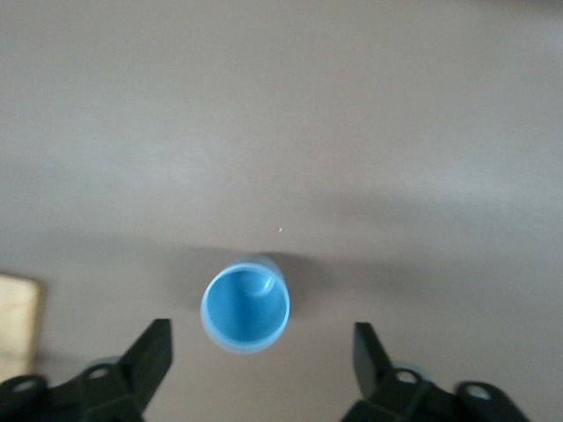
**Question:** Range to point (452,214) (mm)? No need to be exact. Leave out the unit.
**Answer:** 403

**Question:** depth from camera for point (372,109)
Give it in mm. No need to be exact. Leave out the unit.
**Answer:** 393

**Question:** Please tell me the depth of the cup at (244,308) as seen from the camera. Give it in mm. No need to be exact. Leave out the unit.
**Answer:** 390

